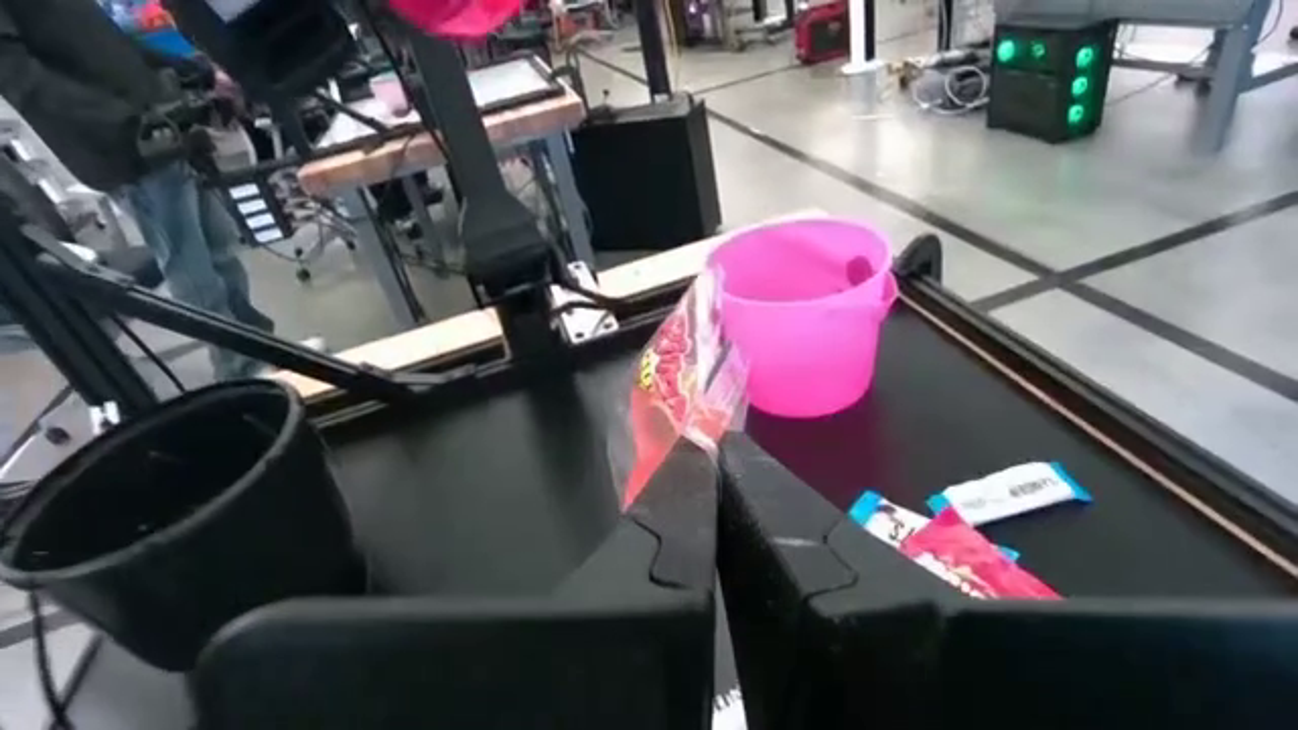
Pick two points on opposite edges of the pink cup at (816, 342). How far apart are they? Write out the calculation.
Actual size ≈ 17.0 cm
Edges: (793, 222), (830, 411)
Size in the image = √((830 − 793)² + (411 − 222)²) = 193 px
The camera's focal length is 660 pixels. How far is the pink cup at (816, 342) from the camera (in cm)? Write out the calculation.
Depth = focal length × actual size / size in the image = 660 × 17.0 / 193 = 58.1 cm
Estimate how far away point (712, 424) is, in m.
0.107
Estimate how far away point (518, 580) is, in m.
0.454
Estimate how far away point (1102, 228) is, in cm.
233.7
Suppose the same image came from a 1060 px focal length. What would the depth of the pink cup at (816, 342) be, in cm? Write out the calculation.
Depth = focal length × actual size / size in the image = 1060 × 17.0 / 193 = 93.4 cm
